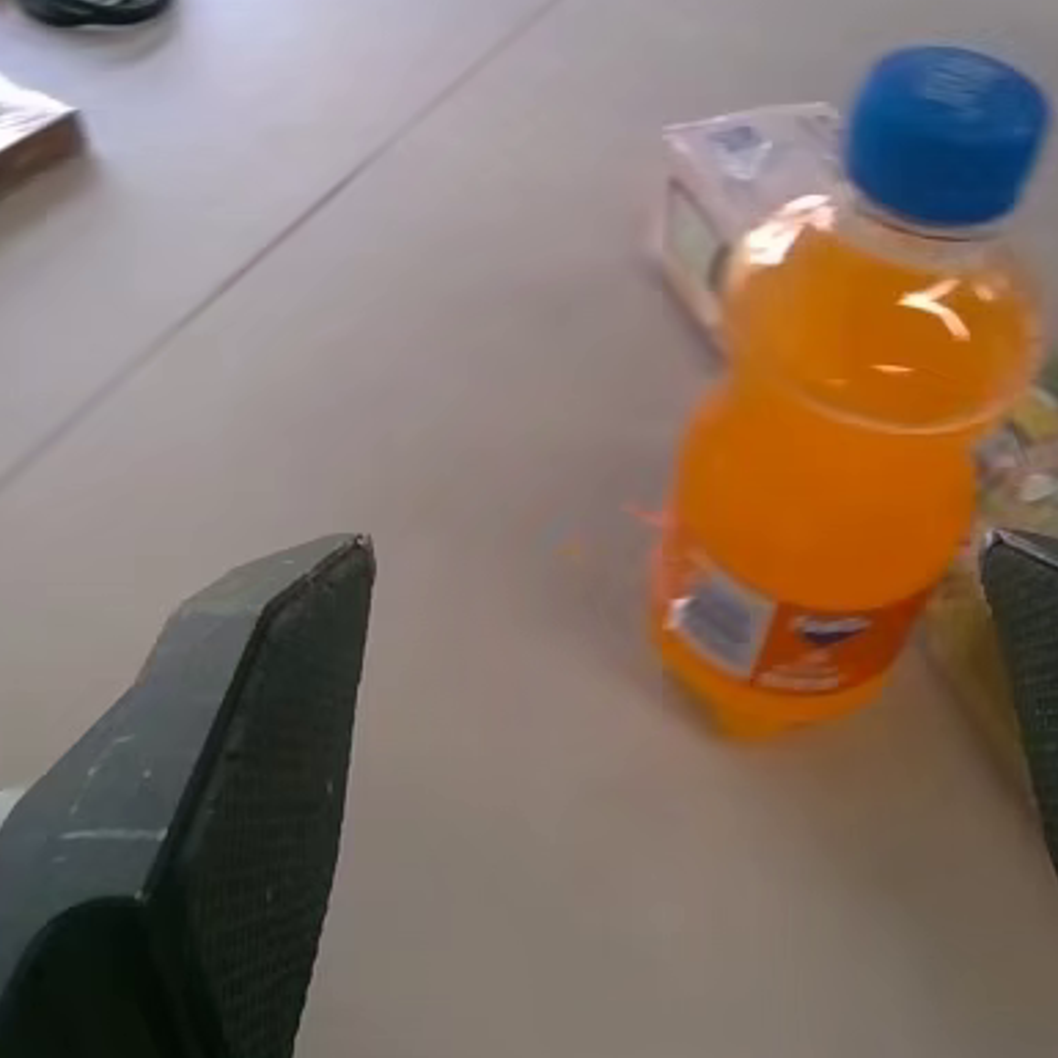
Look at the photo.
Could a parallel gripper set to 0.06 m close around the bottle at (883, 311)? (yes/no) yes
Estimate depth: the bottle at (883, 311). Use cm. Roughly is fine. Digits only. 17
